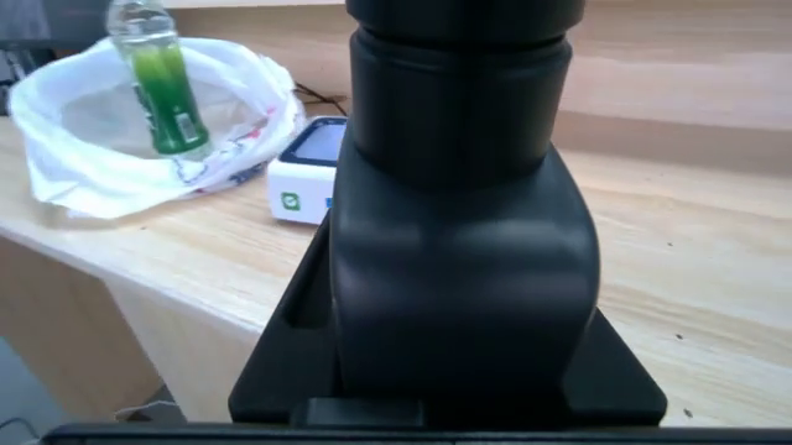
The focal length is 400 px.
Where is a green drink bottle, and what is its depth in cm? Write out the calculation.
Location: (141, 29)
Opposite edges: (135, 89), (184, 69)
Size in the image = √((184 − 135)² + (89 − 69)²) = 53 px
Actual size ≈ 6.2 cm
Distance = focal length × actual size / size in the image = 400 × 6.2 / 53 = 46.8 cm
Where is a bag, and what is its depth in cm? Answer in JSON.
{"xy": [100, 172], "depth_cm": 47.1}
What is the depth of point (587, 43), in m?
0.490
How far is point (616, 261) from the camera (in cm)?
32.0
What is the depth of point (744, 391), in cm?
22.9
